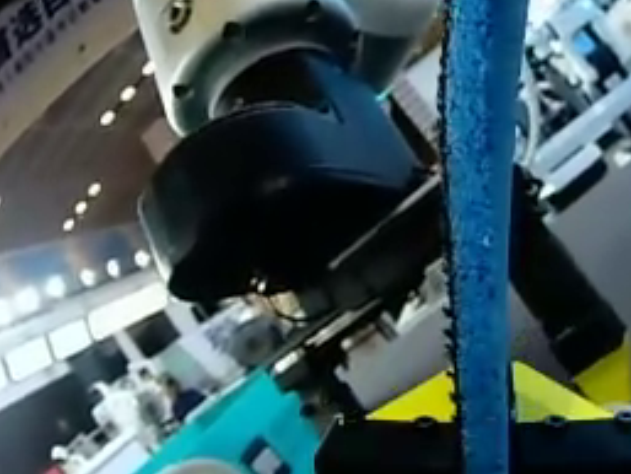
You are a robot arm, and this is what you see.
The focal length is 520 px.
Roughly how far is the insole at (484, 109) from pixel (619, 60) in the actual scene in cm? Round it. 328 cm
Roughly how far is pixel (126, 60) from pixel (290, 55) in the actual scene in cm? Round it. 698 cm
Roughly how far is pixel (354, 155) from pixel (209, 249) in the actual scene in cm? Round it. 5 cm
